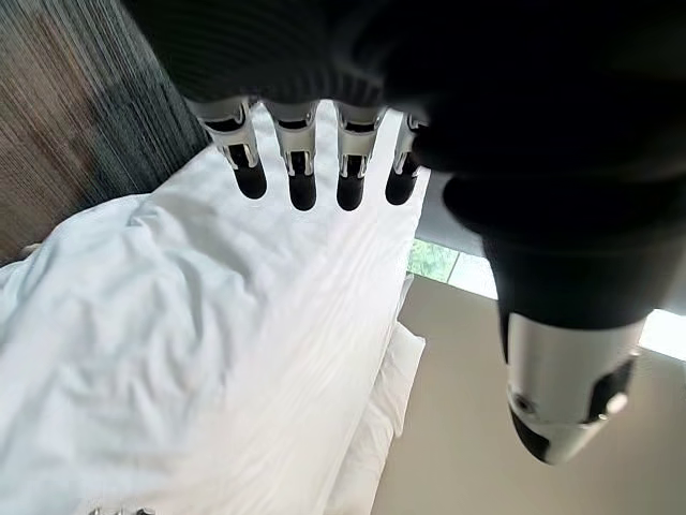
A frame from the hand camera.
farther target (point column 43, row 273, point column 33, row 494): point column 43, row 273
point column 532, row 296 distance from lens: 2.4 in
3D distance between point column 481, row 438 and point column 43, row 273: 61.9 in
closer one (point column 280, row 224, point column 169, row 330): point column 169, row 330
point column 481, row 438 depth value: 56.5 in
range to point column 253, row 294: 13.2 in
